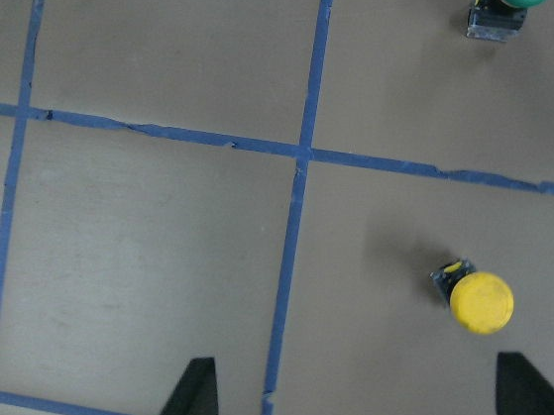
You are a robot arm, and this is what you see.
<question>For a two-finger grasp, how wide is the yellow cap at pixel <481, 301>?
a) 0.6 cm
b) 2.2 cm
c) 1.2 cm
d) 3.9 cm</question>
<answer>d</answer>
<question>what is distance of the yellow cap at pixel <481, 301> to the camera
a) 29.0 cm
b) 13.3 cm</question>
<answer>a</answer>
